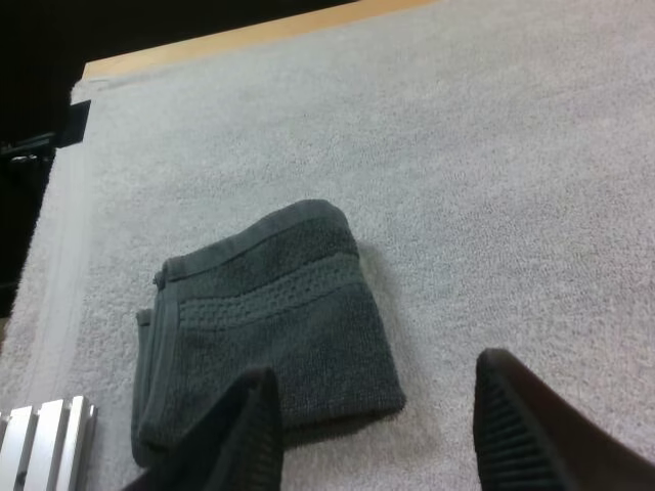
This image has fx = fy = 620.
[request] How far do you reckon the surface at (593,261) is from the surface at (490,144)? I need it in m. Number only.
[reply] 0.151
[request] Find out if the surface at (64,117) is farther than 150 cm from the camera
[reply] no
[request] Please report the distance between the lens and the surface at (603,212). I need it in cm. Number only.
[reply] 43.5
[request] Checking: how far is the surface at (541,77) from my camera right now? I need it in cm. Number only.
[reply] 57.4
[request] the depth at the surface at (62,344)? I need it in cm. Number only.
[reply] 42.9
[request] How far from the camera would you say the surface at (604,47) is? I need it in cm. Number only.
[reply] 59.4
